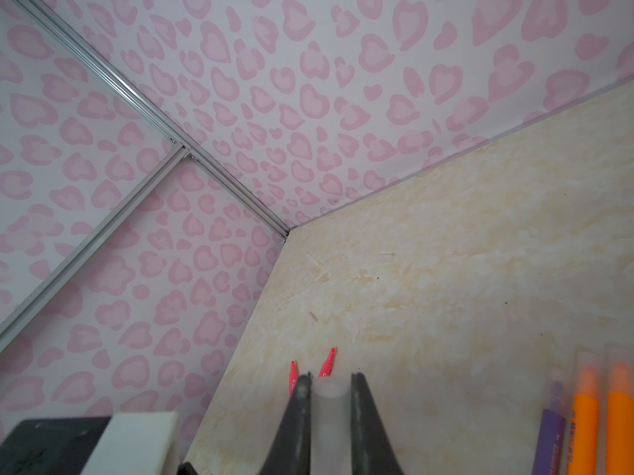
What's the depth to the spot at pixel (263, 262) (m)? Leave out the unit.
0.913
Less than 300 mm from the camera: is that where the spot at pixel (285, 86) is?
No.
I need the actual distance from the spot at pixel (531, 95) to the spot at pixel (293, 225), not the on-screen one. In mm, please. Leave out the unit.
706
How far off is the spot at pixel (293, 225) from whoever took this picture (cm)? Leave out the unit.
94.8
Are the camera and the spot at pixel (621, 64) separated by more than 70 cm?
No.
